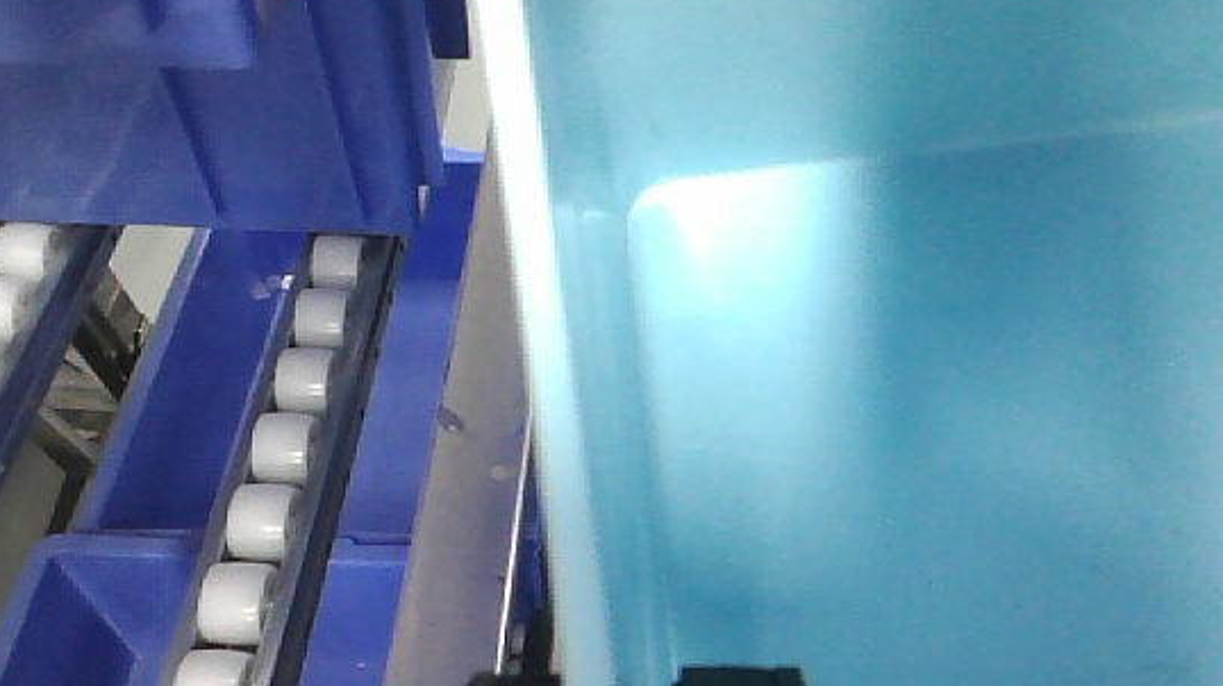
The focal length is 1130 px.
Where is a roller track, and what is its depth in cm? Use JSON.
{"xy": [233, 589], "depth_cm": 41.4}
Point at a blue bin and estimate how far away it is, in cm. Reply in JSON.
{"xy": [983, 432], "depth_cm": 19.3}
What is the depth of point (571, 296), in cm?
11.1
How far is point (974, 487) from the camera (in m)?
0.192
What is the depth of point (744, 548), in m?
0.198
